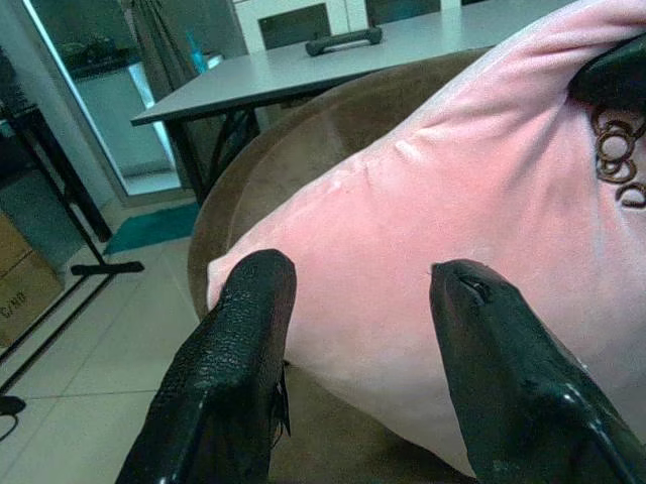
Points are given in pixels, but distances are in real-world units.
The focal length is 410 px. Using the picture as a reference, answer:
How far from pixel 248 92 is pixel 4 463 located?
119.5cm

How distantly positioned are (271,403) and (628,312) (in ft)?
0.697

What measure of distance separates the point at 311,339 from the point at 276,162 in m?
0.460

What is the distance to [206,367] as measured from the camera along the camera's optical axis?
61mm

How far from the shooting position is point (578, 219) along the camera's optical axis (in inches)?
7.92

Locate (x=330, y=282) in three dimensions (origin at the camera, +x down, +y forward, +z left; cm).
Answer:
(2.3, 23.3, -0.1)

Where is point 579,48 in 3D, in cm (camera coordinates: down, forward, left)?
(-8.2, 17.2, -10.6)

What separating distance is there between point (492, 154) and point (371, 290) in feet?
0.308

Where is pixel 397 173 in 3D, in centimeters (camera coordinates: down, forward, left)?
(-3.6, 21.6, -3.6)

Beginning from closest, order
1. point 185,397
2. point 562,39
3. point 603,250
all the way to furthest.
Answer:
point 185,397 → point 562,39 → point 603,250

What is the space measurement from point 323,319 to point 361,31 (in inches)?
39.19

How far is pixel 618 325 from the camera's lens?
21.3 centimetres

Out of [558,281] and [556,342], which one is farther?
[558,281]

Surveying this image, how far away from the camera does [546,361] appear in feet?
0.206

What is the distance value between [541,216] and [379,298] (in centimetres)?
9.3

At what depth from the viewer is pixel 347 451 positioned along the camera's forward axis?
509 mm

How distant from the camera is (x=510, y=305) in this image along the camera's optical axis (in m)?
0.073

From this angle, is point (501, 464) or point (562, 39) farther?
point (562, 39)

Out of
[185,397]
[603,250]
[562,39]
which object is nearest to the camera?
[185,397]

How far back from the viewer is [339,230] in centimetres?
22.8

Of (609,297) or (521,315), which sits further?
(609,297)

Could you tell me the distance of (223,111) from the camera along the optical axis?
0.874m

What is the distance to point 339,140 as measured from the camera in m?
0.688
